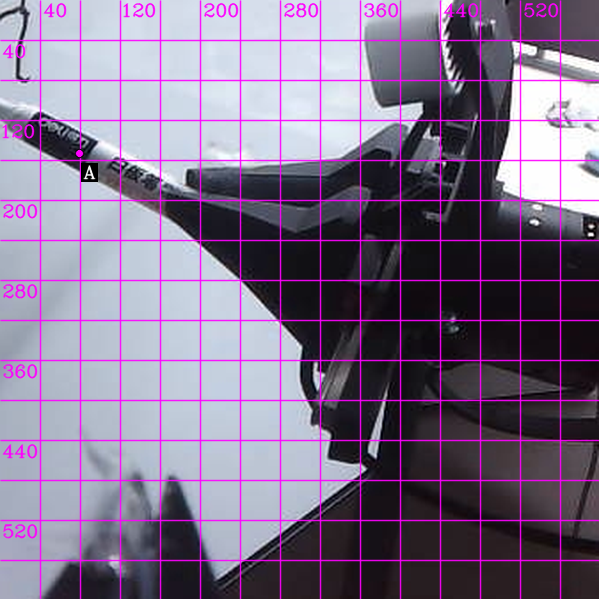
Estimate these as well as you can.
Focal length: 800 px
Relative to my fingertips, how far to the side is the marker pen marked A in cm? 4.9 centimeters left.
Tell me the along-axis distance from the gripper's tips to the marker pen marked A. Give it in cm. About 21.1 centimeters.
